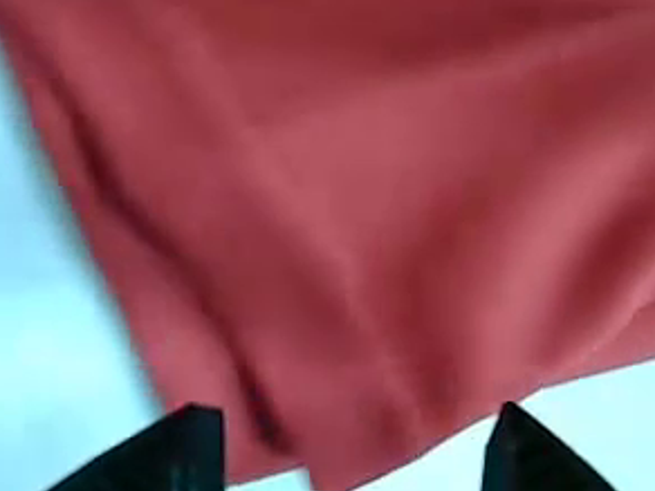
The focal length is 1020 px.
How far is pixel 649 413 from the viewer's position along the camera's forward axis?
16.7 centimetres

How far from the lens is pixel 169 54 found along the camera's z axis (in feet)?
0.442

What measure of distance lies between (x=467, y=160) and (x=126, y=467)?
0.227 ft

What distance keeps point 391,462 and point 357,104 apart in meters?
0.059

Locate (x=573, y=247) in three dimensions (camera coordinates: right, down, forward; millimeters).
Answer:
(37, 0, 157)

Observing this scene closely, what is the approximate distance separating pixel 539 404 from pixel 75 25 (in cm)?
9.1

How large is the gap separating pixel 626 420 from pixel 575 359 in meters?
0.017

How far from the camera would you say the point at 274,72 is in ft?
0.460

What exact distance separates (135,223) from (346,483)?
0.058 m

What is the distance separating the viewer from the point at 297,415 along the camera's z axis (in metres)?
0.161

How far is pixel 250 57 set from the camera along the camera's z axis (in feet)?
0.455

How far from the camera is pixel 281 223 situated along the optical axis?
146 millimetres

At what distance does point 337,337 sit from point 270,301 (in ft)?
0.041

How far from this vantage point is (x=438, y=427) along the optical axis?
16.4cm

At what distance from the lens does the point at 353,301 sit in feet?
0.508

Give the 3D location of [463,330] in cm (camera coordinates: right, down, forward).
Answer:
(2.1, 1.3, 15.8)

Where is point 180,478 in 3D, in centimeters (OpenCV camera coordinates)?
(-1.7, 2.7, 11.8)

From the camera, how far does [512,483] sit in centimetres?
11.2
